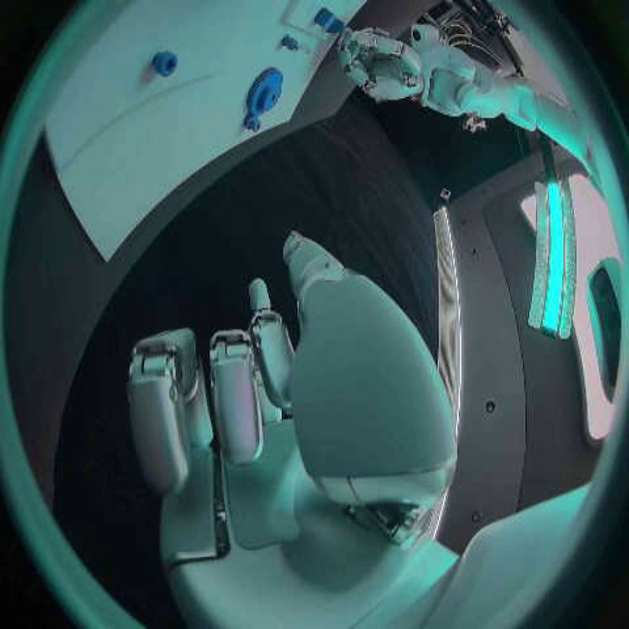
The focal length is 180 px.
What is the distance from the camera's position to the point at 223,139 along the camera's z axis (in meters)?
0.18

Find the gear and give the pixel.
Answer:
(262, 95)

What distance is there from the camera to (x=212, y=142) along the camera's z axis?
163mm

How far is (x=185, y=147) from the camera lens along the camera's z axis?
0.13 metres

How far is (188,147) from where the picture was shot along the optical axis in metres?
0.13

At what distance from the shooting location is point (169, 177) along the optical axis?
13.6 cm
